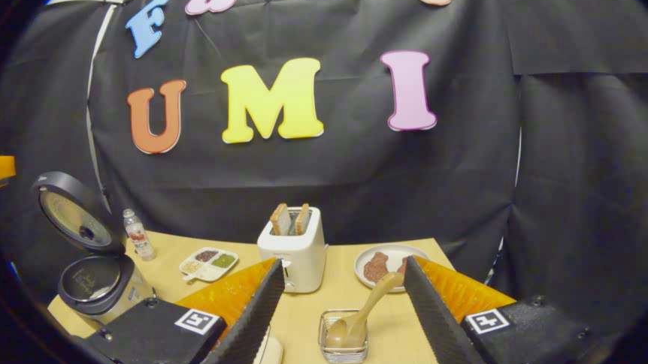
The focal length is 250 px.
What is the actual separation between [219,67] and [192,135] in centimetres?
30.3

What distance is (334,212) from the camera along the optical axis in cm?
81.8

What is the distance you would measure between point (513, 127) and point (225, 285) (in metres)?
1.028

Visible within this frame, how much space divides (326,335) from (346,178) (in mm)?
557

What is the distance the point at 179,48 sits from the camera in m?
0.701

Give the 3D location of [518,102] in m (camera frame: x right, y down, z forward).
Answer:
(0.769, -0.348, 0.678)

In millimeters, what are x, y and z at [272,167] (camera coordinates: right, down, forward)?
(-174, -53, 802)

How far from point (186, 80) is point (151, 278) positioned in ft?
2.590

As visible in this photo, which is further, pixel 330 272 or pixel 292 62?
pixel 292 62

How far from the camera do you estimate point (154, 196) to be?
0.832 metres

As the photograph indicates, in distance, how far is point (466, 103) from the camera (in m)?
0.714

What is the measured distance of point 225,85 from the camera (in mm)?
754

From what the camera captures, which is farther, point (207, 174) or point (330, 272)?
point (207, 174)

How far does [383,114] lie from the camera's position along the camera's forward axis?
2.435 ft

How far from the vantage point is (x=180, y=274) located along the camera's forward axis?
1.867 feet

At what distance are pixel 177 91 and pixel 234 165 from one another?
1.365ft

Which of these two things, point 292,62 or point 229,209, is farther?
point 229,209

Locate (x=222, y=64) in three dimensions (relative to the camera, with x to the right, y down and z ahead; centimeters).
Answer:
(-38.1, -47.8, 73.4)

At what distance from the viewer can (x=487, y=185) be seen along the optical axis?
2.511ft

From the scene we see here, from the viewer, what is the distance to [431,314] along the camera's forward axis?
0.087 metres

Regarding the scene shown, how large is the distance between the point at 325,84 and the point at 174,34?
72.3cm
